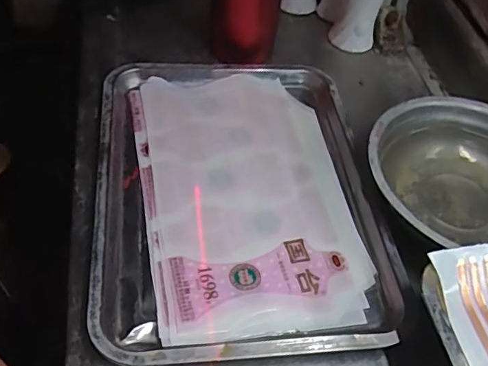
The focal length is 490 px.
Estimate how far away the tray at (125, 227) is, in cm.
46.5
